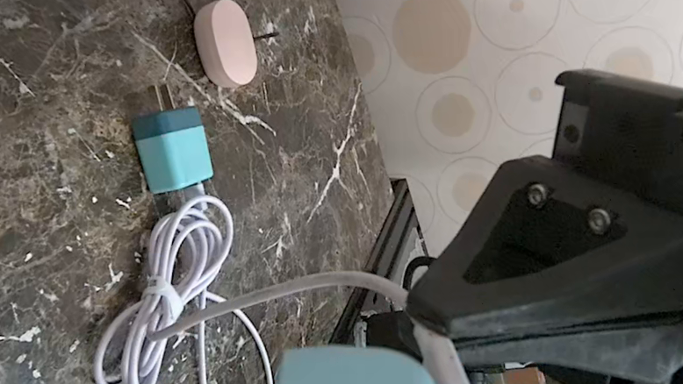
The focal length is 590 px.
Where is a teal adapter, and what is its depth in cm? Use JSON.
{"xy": [173, 144], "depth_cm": 35.3}
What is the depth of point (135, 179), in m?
0.355
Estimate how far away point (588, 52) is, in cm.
74.8
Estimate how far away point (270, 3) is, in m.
0.566
